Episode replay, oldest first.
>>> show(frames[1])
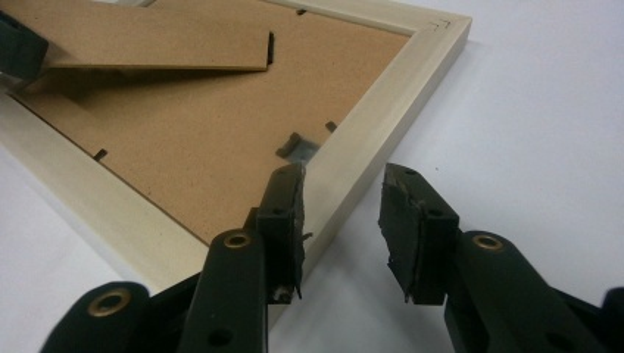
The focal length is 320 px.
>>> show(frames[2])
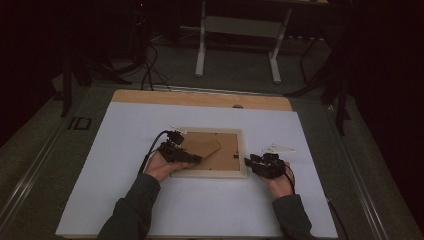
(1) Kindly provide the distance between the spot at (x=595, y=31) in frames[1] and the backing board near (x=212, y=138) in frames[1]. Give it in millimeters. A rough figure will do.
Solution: 224 mm
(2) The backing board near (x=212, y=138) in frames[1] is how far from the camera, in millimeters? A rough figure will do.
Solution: 161 mm
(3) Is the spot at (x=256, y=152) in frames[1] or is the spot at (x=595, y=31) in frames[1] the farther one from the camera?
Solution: the spot at (x=595, y=31) in frames[1]
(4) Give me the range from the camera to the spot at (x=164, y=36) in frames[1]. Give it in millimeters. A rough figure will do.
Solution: 183 mm
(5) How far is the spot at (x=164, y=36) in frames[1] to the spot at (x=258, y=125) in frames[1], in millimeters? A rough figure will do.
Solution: 83 mm
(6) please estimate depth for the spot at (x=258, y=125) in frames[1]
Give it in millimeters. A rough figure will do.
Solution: 161 mm
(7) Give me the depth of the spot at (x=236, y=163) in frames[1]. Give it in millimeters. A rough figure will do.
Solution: 144 mm
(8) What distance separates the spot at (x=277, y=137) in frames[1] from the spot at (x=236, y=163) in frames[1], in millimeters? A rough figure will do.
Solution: 24 mm
